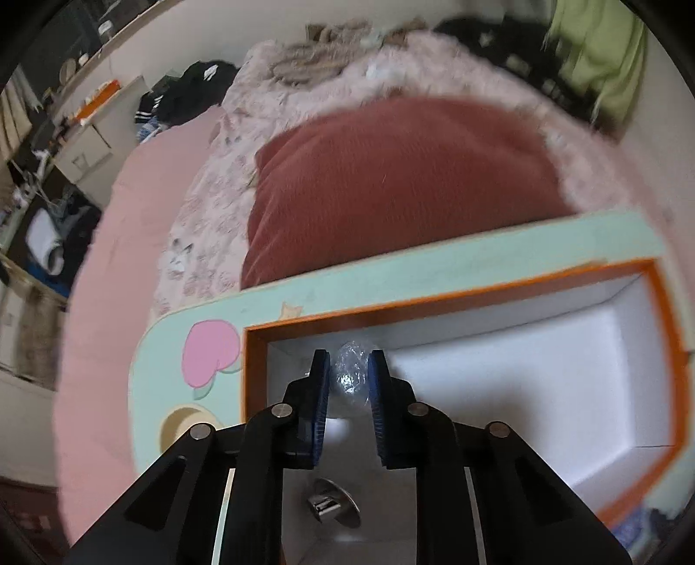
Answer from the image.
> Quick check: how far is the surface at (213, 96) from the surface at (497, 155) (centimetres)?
109.1 cm.
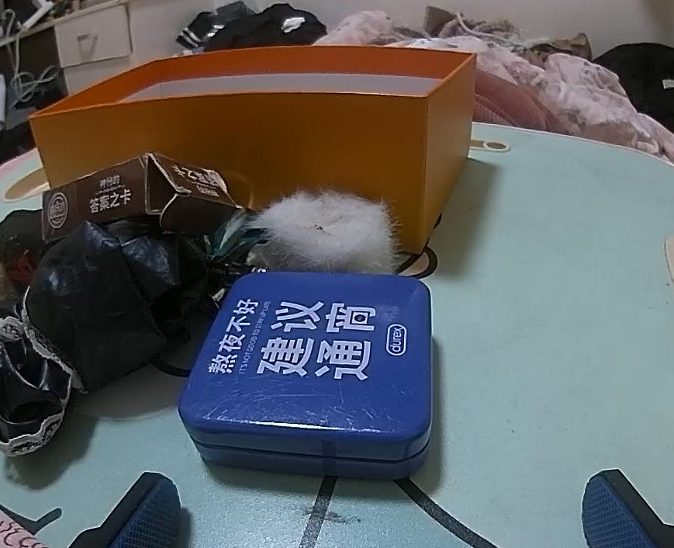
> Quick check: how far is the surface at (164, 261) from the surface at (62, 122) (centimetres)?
15.4 cm.
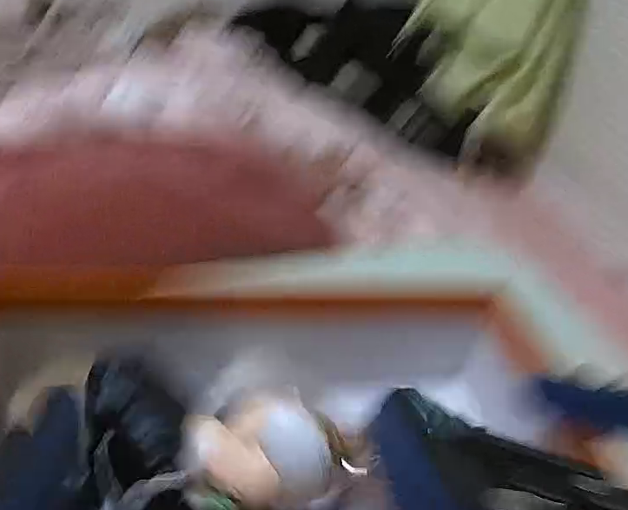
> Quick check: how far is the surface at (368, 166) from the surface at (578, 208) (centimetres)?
49.9 cm.
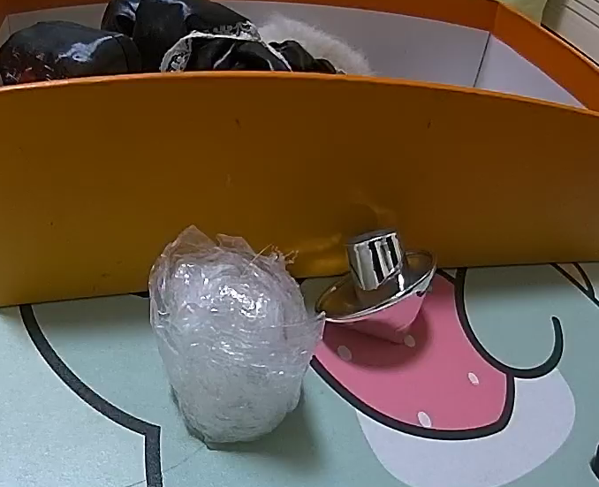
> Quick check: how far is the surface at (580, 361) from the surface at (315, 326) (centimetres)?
11.0 cm.
